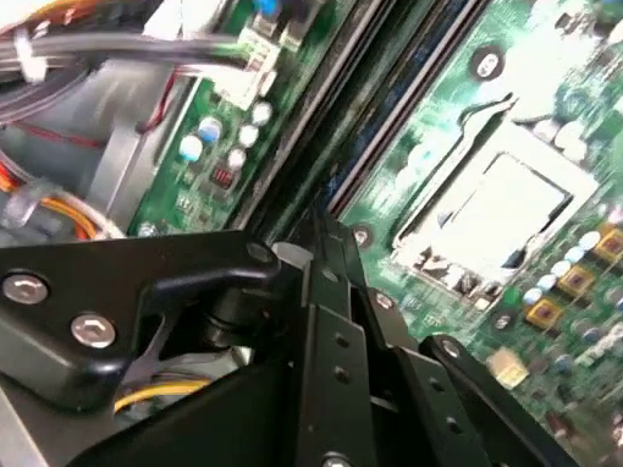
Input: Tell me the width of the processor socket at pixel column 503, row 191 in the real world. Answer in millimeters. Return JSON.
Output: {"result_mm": 66}
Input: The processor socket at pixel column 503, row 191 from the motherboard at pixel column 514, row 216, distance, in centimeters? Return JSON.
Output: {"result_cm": 1.2}
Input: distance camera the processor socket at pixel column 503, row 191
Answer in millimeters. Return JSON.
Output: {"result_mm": 176}
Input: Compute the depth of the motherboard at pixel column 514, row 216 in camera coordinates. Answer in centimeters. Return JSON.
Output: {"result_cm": 18.0}
